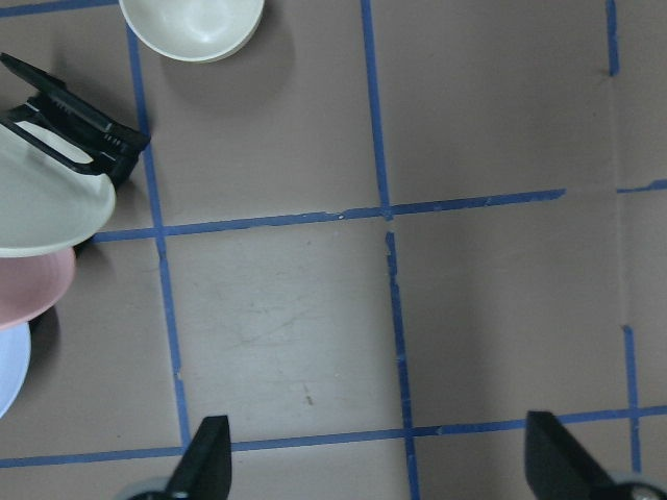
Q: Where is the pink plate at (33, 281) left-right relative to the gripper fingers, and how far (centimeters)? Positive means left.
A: 29.3
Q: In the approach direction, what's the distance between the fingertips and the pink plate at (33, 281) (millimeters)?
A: 282
